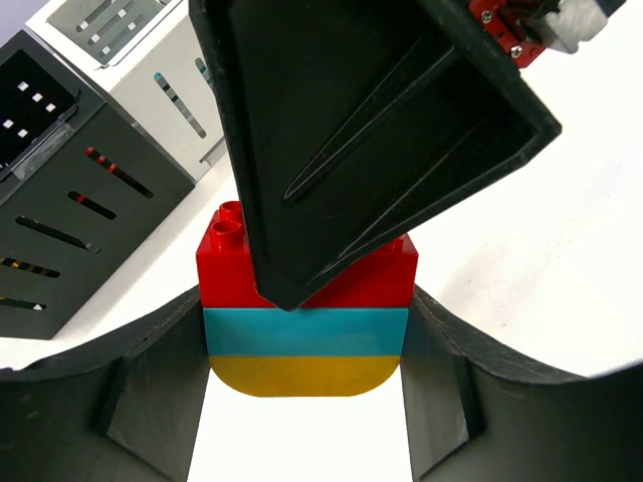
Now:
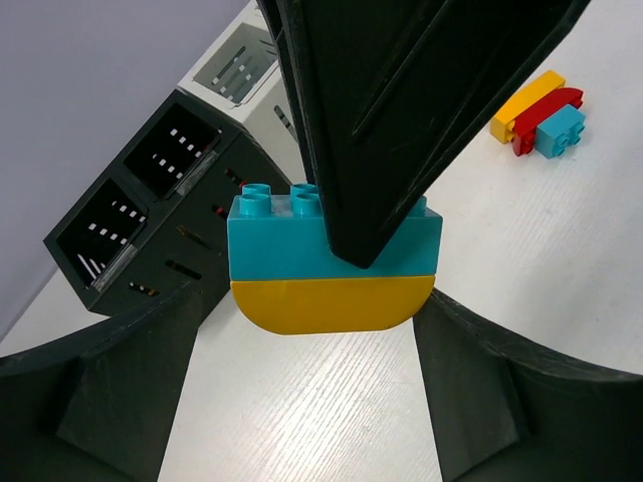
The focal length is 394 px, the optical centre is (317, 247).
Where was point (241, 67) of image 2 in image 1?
[121, 12]
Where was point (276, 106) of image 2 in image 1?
[158, 74]
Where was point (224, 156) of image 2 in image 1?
[83, 132]
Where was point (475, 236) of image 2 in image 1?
hidden
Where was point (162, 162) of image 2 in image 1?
[7, 123]
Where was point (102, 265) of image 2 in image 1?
out of view
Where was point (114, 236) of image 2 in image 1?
out of view
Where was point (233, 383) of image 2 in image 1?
hidden
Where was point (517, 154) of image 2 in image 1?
hidden
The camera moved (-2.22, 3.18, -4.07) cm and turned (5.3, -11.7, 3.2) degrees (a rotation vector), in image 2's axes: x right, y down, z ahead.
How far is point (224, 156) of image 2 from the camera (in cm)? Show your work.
Same point in image 1: (83, 132)
Lens distortion: small
Without the rotation = (83, 132) rotated by (-5.3, 11.7, -3.2) degrees = (180, 189)
Parallax in x = 180 - 224 = -44 px
Pixels from centre = 180 - 317 = -137 px
Depth = (focal length * move right - pixels from centre * move ahead) / parallax = (394 * (-2.22) - (-137) * (-4.07)) / (-44) = (-874.68 - 557.59) / (-44) = -1432.27 / (-44) = 32.6 cm
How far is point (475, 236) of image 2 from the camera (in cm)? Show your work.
Same point in image 1: hidden, so can't triangulate
Depth by eye: about 34.6 cm
